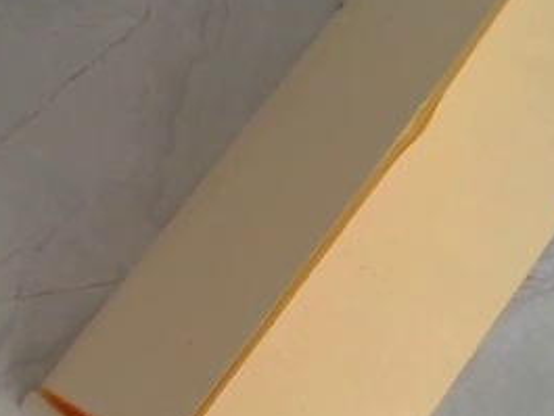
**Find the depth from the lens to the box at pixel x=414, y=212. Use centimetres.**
13.6 centimetres.

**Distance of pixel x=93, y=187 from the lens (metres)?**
0.222 metres.

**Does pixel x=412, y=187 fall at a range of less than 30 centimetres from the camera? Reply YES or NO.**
YES.

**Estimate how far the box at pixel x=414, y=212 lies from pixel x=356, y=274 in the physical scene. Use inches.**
0.6 inches.

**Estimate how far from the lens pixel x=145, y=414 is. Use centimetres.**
13.2 centimetres.

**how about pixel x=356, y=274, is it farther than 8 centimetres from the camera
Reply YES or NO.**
YES.

